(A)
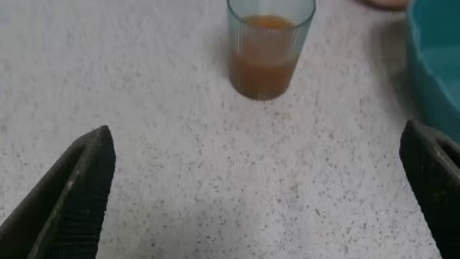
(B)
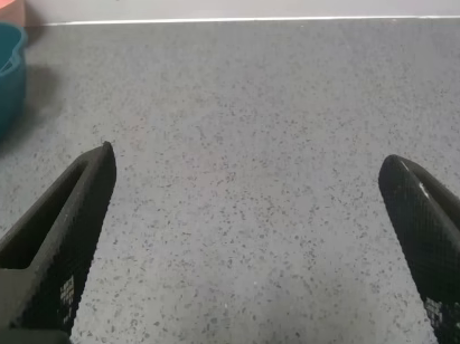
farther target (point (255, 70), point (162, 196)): point (255, 70)
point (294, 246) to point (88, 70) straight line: 0.388 metres
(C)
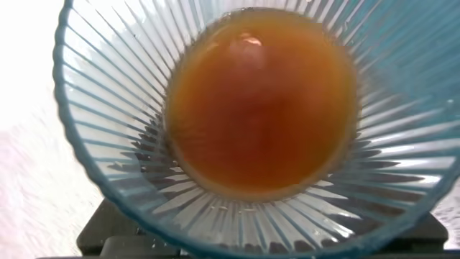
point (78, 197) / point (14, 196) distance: 0.147 metres
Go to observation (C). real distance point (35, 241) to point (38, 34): 0.363 metres
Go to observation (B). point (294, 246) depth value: 0.299 metres
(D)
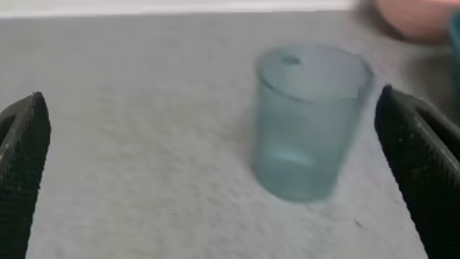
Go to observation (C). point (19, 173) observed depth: 0.399 metres
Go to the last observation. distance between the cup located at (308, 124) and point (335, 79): 0.061 metres
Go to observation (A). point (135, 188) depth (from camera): 0.370 metres
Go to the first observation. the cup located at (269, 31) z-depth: 0.355 metres
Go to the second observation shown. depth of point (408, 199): 0.108 metres
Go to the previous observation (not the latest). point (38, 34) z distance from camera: 0.425 metres
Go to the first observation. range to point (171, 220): 0.353 metres
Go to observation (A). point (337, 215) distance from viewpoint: 0.364 metres
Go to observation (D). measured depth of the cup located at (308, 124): 0.324 metres
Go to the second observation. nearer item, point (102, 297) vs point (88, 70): point (102, 297)
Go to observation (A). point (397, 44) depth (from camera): 0.507 metres
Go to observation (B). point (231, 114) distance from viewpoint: 0.432 metres
